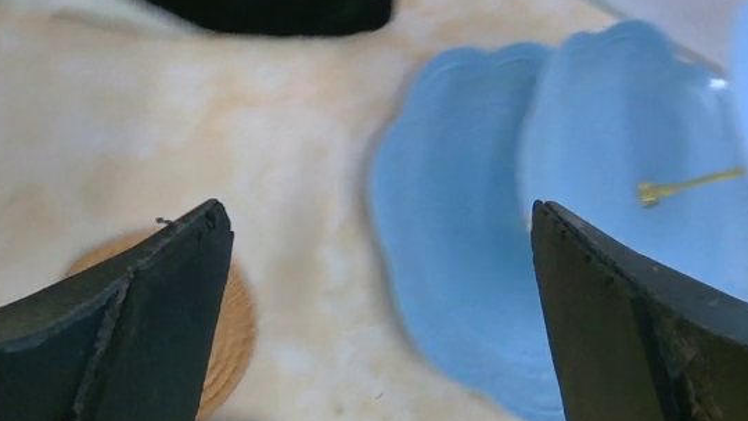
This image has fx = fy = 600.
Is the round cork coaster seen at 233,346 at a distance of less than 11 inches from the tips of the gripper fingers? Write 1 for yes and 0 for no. 1
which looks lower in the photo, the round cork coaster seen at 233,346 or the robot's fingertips the round cork coaster seen at 233,346
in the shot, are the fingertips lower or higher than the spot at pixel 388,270 higher
